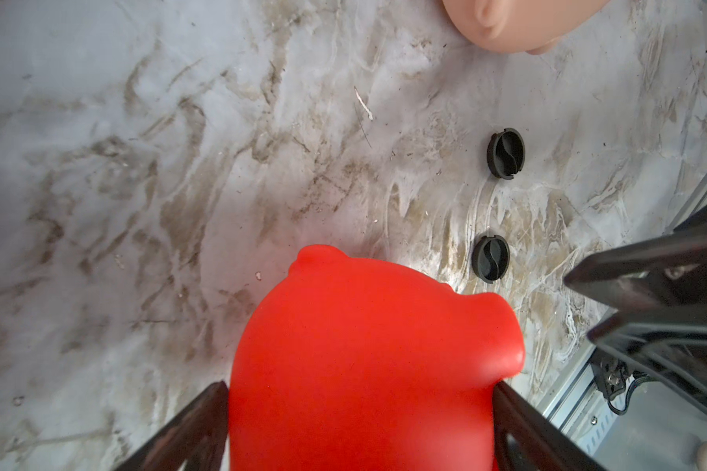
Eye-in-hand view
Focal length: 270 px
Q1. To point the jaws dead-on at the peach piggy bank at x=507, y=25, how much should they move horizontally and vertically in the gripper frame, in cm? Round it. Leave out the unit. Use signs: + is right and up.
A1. 7, 12

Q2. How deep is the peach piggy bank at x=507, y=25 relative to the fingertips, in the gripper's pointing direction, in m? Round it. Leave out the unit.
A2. 0.10

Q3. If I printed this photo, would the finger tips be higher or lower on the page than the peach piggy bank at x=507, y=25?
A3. lower

